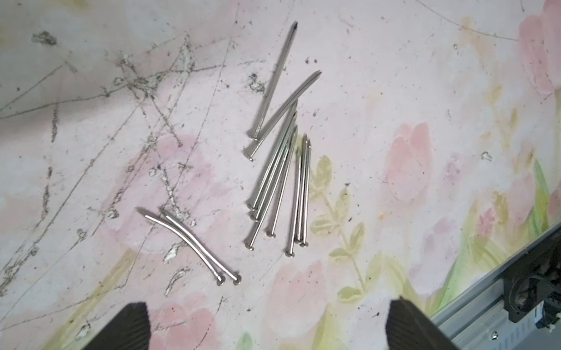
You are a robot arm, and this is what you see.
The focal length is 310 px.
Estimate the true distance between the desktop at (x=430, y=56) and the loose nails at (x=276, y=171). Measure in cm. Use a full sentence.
The distance from the desktop at (x=430, y=56) to the loose nails at (x=276, y=171) is 15.5 centimeters.
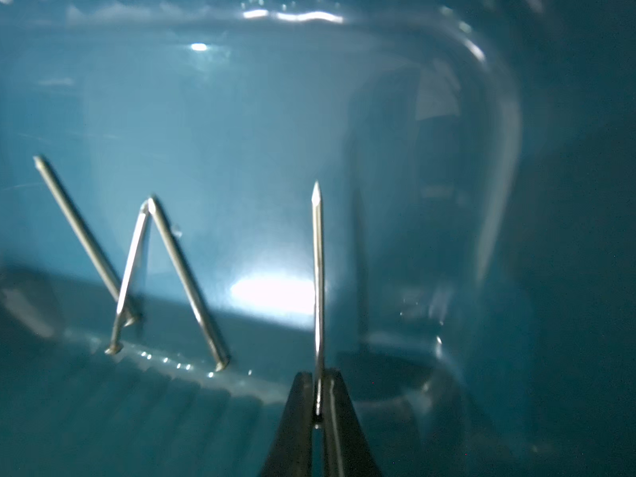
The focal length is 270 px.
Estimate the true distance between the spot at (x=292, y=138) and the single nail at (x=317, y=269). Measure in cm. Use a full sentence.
The distance from the spot at (x=292, y=138) to the single nail at (x=317, y=269) is 4.1 centimeters.
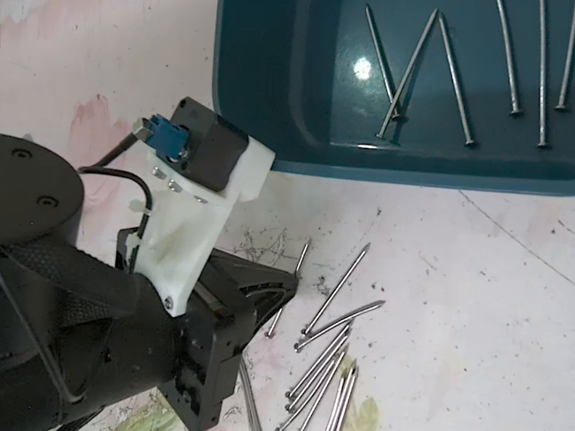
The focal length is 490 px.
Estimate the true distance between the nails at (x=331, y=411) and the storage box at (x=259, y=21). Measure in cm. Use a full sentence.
The distance from the nails at (x=331, y=411) to the storage box at (x=259, y=21) is 24.0 centimeters.
